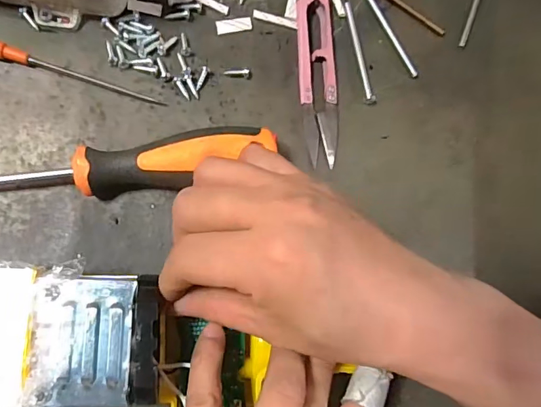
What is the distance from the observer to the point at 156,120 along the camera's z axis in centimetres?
24.7

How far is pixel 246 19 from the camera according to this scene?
26.6 cm

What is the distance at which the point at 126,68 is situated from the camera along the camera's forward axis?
245 millimetres

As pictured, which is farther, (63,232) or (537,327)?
(63,232)

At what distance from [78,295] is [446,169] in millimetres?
217

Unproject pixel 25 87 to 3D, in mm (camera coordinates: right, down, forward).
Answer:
(-134, -63, 234)

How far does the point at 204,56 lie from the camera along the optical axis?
257 mm

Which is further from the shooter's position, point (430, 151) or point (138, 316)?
point (430, 151)

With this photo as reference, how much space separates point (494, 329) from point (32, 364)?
0.634 feet

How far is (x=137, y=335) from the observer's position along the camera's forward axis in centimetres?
18.4

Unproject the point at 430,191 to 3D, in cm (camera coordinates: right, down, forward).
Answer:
(9.2, -0.7, 27.3)

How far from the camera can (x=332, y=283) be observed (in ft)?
0.524

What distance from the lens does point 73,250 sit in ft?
0.747

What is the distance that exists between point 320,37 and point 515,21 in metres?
0.130

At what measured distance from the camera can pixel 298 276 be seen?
6.16 inches

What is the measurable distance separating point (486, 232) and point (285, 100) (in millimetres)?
139

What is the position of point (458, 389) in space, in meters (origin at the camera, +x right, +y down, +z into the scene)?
(0.072, 0.072, 0.179)

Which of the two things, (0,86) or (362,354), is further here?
(0,86)

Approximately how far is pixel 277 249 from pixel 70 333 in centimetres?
10.8

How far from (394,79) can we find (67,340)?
23.0 centimetres

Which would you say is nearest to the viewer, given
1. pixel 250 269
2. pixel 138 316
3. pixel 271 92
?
pixel 250 269

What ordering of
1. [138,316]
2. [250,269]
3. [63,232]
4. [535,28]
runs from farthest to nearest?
[535,28]
[63,232]
[138,316]
[250,269]

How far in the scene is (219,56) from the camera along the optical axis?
0.852 ft
